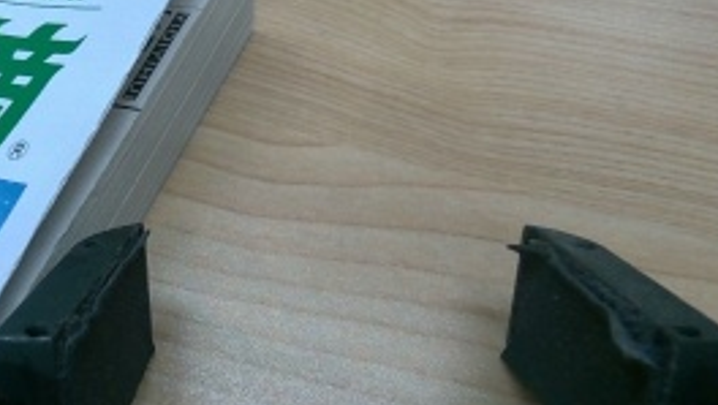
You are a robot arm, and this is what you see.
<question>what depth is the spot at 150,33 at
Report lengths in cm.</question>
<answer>roughly 10.2 cm</answer>
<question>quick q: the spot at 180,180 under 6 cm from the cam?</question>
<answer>no</answer>
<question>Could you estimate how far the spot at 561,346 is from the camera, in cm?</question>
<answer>roughly 8.2 cm</answer>
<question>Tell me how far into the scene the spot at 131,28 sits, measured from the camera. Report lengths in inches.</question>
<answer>roughly 4.0 in</answer>
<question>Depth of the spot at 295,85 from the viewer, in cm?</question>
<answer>roughly 13.8 cm</answer>
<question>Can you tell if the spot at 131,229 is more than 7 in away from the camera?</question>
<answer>no</answer>
